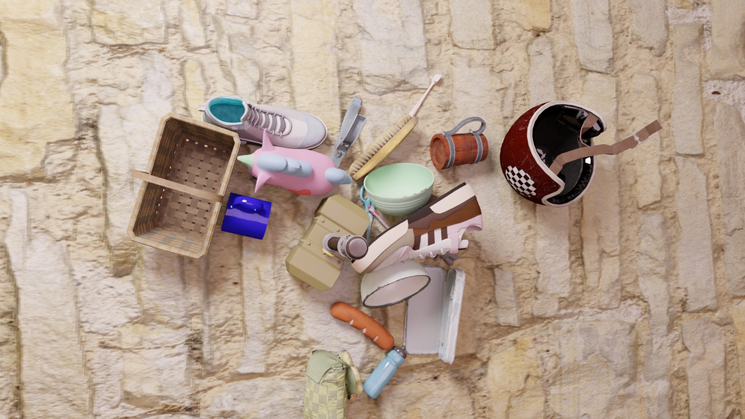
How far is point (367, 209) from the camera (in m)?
1.181
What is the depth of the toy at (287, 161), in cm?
106.3
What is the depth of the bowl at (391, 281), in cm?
114.0
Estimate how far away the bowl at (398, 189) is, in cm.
114.4
